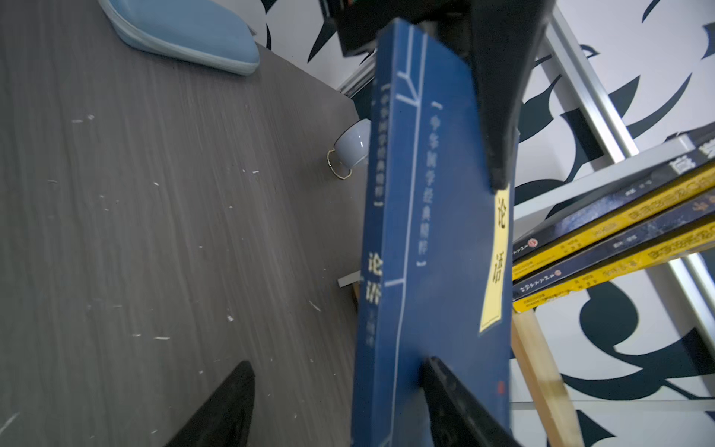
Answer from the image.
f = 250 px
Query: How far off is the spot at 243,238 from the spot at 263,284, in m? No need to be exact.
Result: 0.05 m
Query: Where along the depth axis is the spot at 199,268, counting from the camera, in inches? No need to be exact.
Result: 10 in
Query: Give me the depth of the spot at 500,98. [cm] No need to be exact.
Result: 9 cm
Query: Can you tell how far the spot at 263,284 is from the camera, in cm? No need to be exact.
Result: 29 cm
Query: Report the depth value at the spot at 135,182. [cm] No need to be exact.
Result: 22 cm
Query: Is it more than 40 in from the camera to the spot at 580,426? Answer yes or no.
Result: No
